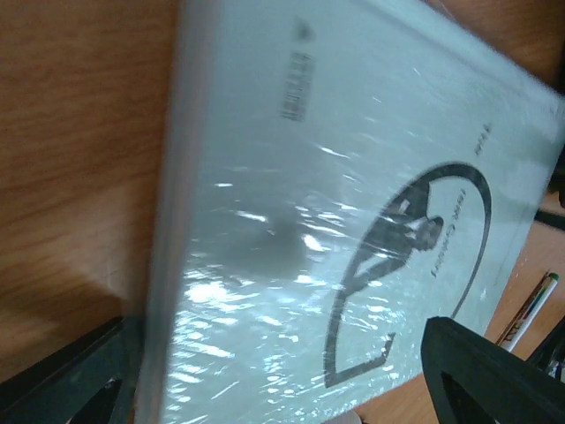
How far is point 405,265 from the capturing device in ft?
0.487

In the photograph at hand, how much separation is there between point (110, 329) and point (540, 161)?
227mm

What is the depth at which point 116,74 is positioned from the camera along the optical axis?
0.072 m

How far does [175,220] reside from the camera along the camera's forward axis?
0.088 metres

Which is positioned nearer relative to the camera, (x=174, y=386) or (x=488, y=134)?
(x=174, y=386)

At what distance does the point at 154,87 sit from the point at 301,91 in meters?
0.038

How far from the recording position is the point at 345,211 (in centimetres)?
11.7

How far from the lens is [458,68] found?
127mm

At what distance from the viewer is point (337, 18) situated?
94 mm

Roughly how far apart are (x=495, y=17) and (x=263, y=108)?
0.125m

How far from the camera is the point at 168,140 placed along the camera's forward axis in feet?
0.274

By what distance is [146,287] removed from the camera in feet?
0.306

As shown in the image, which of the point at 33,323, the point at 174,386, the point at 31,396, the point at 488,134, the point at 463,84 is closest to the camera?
the point at 31,396

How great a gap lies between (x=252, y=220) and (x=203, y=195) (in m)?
0.017

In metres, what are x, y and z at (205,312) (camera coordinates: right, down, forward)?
(-0.021, 0.028, 0.099)

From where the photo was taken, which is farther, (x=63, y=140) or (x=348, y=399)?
(x=348, y=399)

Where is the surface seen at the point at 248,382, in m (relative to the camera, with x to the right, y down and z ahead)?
(-0.010, 0.058, 0.117)
